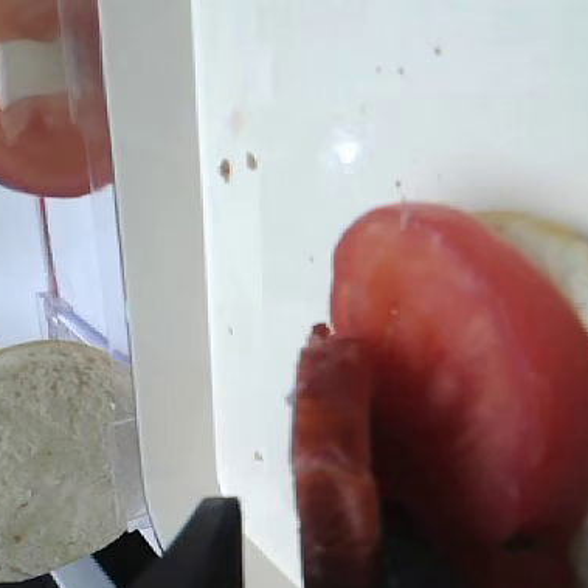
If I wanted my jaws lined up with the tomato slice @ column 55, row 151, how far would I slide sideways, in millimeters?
75 mm left.
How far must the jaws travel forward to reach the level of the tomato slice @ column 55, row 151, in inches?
5.5 in.
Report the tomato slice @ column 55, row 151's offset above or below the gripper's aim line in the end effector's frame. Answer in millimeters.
45 mm up.
